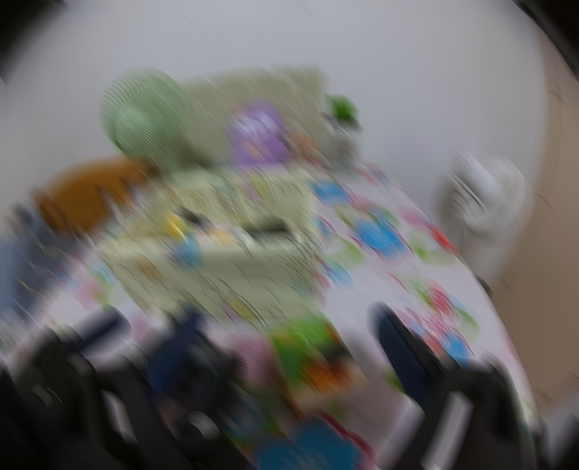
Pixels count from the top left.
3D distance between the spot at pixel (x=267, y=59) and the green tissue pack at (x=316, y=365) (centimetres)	67.3
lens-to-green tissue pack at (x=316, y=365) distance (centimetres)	14.1
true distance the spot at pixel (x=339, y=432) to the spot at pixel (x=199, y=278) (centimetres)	16.0
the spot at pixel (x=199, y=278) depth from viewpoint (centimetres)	16.3
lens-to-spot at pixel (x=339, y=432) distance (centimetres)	11.8
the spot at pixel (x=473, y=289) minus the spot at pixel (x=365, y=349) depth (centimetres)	3.2
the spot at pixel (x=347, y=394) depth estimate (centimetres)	12.5
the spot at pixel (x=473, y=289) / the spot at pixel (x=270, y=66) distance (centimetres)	66.5
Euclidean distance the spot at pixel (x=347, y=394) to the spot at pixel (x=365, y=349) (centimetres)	5.7
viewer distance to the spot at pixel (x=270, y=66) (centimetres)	45.8
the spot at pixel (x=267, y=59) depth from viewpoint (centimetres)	44.5
